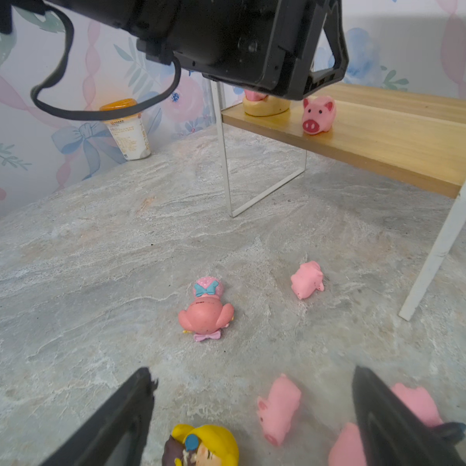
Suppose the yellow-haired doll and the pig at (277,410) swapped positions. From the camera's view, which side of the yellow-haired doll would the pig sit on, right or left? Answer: Left.
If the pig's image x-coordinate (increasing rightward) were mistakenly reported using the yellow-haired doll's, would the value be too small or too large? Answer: Too small.
